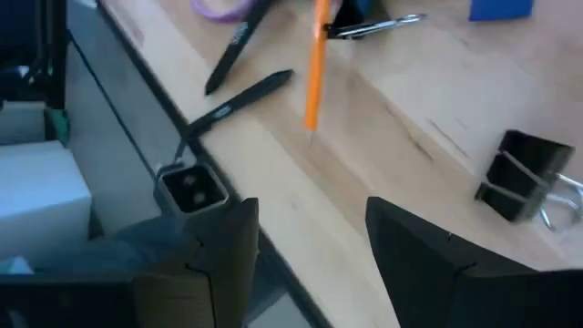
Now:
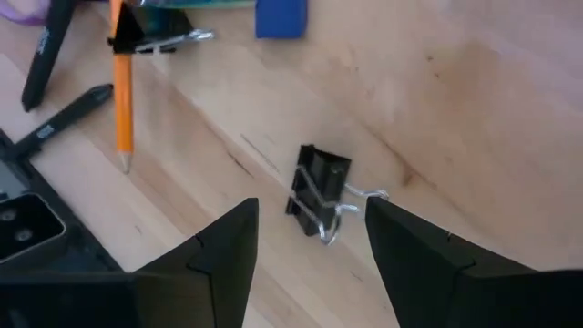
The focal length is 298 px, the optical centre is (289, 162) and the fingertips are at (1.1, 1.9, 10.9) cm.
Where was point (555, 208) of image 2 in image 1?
out of view
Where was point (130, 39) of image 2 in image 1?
[339, 25]
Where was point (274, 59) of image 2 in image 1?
[482, 42]
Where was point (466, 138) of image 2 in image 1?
out of view
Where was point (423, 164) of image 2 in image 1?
out of view
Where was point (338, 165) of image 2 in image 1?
[557, 151]
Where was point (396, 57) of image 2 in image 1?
out of view
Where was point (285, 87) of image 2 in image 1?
[491, 71]
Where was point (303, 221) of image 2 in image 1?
[502, 209]
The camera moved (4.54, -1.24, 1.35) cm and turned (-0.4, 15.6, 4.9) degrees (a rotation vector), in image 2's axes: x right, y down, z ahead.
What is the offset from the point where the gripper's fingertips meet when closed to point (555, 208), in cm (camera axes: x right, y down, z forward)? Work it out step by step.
Same point in image 1: out of view, so can't triangulate
Estimated depth ≈ 9.3 cm
Right of the camera = (x - centre x) · depth / focal length = (555 - 289) · 9.3 / 298 = 8.3 cm
Down from the camera = (y - centre y) · depth / focal length = (208 - 162) · 9.3 / 298 = 1.4 cm
From the fingertips = (right, down, depth) - fingertips = (8.3, 1.4, 9.3) - (1.1, 1.9, 10.9) = (7.2, -0.5, -1.6) cm
Between the fingers? no
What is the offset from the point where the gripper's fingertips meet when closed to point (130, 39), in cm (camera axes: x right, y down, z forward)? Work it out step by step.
Same point in image 1: (339, 25)
Lens distortion: small
With the camera's turn undone = (339, 25) rotated by (0.4, -15.6, -4.9) degrees = (245, 23)
Disparity in x = 245 - 130 = 115 px
Pixels from centre = 245 - 289 = -44 px
Depth = (focal length · move right - pixels from centre · move ahead) / disparity = (298 · 4.54 - (-44) · 1.35) / 115 = (1352.92 - (-59.4)) / 115 = 1412.32 / 115 = 12.3 cm
Right of the camera ≈ -6.7 cm
Down from the camera ≈ -5.2 cm
From the fingertips = (right, down, depth) - fingertips = (-6.7, -5.2, 12.3) - (1.1, 1.9, 10.9) = (-7.8, -7.1, 1.4) cm
Between the fingers? no
